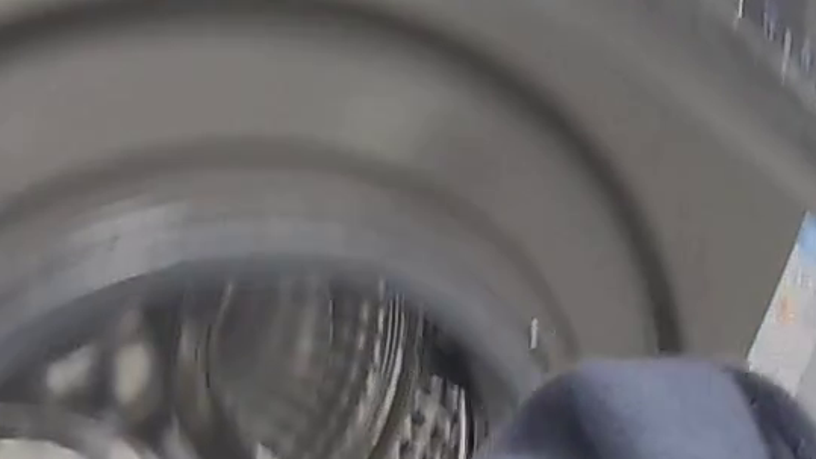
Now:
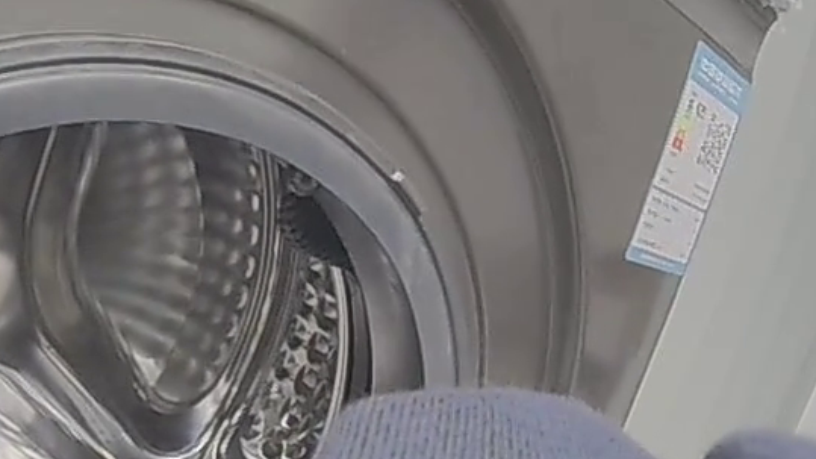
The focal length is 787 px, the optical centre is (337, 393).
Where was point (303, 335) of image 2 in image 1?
[414, 445]
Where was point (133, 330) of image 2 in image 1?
[256, 427]
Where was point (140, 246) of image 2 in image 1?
[269, 348]
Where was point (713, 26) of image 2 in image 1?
out of view
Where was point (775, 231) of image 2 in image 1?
out of view
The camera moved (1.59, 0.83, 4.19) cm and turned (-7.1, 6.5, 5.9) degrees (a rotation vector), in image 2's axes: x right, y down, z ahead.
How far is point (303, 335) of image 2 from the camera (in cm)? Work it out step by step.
Same point in image 1: (414, 445)
Lens distortion: small
With the camera's turn undone = (414, 445) rotated by (7.1, -6.5, -5.9) degrees = (324, 344)
Shift in x = 324 - 303 = 21 px
Pixels from centre = 324 - 337 = -13 px
Depth = (focal length × move right - pixels from centre × move ahead) / shift = (787 × 1.59 - (-13) × 4.19) / 21 = (1251.33 - (-54.47)) / 21 = 1305.8 / 21 = 62.2 cm
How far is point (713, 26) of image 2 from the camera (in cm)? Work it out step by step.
Same point in image 1: out of view, so can't triangulate
Depth ≈ 33.0 cm
